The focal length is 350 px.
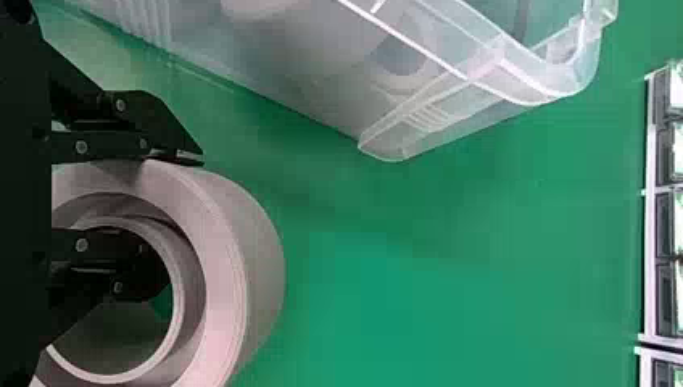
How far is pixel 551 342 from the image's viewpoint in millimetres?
306

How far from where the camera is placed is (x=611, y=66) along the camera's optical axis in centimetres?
42.3

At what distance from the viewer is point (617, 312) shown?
1.138 ft

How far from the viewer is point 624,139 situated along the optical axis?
40.5 cm

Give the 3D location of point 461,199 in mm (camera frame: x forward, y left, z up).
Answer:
(295, -101, -2)

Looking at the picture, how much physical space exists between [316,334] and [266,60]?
0.172 metres

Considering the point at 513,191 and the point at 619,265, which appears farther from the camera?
the point at 619,265

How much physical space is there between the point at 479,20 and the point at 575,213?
0.300 meters

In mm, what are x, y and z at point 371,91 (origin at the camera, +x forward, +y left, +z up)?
(190, -15, 58)

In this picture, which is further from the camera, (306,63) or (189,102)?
(189,102)

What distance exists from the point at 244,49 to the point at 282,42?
30mm

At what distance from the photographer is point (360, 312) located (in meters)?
0.243

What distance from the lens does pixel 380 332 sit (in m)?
0.246

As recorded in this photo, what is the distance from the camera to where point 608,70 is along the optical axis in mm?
418

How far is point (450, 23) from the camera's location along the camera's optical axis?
0.404ft

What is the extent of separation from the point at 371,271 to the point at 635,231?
331 mm

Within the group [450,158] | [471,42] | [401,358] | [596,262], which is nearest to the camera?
[471,42]

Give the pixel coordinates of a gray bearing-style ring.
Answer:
(235,282)
